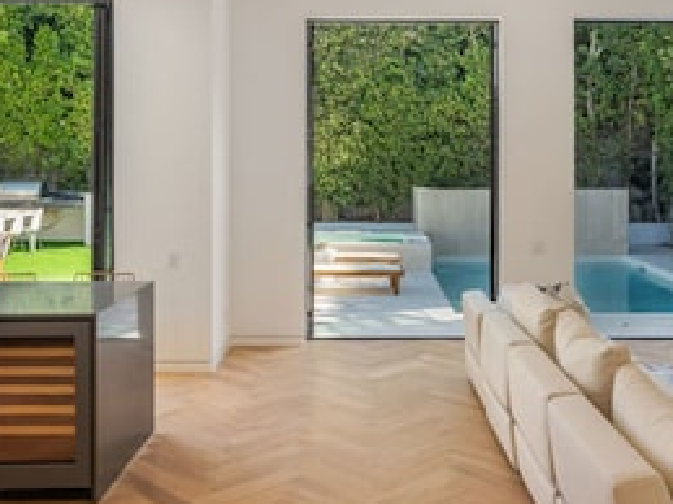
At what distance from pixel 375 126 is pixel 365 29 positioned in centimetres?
80

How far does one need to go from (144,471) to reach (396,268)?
3.99 metres

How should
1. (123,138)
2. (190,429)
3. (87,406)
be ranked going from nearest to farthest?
(87,406) → (190,429) → (123,138)

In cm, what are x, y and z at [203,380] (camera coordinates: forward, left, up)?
(632, 90, -88)

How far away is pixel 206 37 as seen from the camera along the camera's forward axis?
6630 millimetres

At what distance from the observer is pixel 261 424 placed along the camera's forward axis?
5.17 meters

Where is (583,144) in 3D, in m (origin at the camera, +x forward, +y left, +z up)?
(7.36, -2.06, 0.90)

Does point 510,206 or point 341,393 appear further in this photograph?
point 510,206

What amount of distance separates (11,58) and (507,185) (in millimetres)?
3953

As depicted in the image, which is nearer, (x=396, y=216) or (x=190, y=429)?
(x=190, y=429)

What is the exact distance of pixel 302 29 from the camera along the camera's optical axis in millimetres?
7334

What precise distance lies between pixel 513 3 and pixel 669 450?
5.48 m

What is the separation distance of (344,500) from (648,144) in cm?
488

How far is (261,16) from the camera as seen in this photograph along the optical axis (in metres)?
7.35

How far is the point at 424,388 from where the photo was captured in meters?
5.87

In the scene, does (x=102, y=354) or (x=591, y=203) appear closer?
(x=102, y=354)

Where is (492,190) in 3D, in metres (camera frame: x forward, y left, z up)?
(7.43, -1.31, 0.51)

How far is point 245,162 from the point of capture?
7381 millimetres

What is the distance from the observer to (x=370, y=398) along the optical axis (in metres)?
5.65

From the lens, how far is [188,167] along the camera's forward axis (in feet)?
21.9

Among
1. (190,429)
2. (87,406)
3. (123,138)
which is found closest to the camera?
(87,406)

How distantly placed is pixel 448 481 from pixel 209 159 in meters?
3.39

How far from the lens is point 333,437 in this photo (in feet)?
16.0
